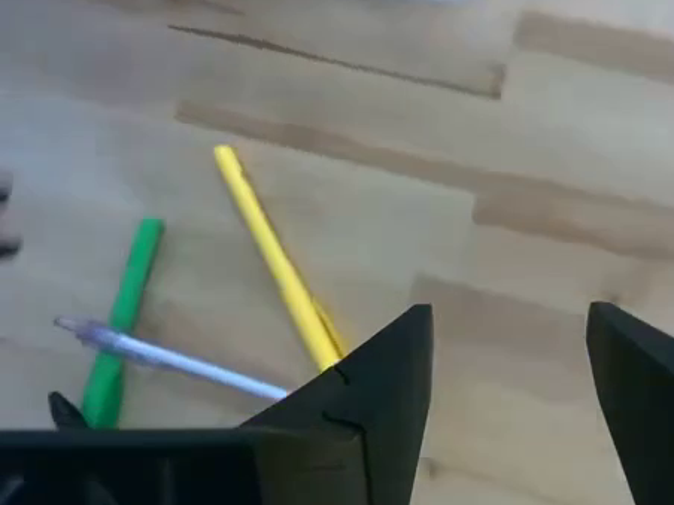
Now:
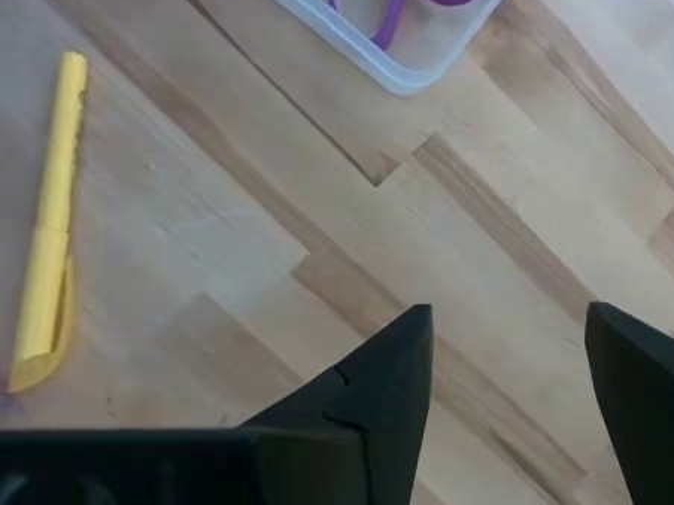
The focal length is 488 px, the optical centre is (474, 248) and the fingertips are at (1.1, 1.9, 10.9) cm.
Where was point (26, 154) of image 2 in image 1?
[241, 241]
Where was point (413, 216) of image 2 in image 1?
[548, 104]
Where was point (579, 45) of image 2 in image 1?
out of view
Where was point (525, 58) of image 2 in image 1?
out of view
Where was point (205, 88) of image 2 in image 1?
[314, 109]
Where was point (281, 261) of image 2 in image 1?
[459, 215]
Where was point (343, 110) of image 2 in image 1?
[428, 48]
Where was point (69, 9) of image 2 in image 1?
[194, 116]
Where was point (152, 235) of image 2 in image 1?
[354, 251]
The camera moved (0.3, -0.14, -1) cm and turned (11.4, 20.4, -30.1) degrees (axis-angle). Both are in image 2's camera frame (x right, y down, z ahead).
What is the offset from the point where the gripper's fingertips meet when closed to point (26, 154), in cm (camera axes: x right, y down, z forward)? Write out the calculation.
Match in image 1: (241, 241)
Lens distortion: small, but the point shifts too little to triangulate reliably
Estimated depth ≈ 20.1 cm
Right of the camera ≈ -18.7 cm
Down from the camera ≈ -4.0 cm
From the fingertips = (right, down, depth) − fingertips = (-18.7, -4.0, 20.1) − (1.1, 1.9, 10.9) = (-19.8, -5.9, 9.2) cm
Would the fingertips close on that exact spot? no
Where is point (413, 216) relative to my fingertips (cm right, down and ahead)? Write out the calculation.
Match in image 1: (548, 104)
Lens distortion: small
Without the rotation = (548, 104) rotated by (-11.4, -20.4, 30.1) degrees = (416, 212)
Disparity in y = 212 − 216 = -4 px, too small to triangulate
Estimated depth ≈ 24.6 cm
Right of the camera = (x − centre x) × depth ÷ focal length = (413 − 474) × 24.6 ÷ 488 = -3.1 cm
Down from the camera = (y − centre y) × depth ÷ focal length = (216 − 248) × 24.6 ÷ 488 = -1.6 cm
From the fingertips = (right, down, depth) − fingertips = (-3.1, -1.6, 24.6) − (1.1, 1.9, 10.9) = (-4.2, -3.5, 13.7) cm
Would the fingertips close on that exact spot? no
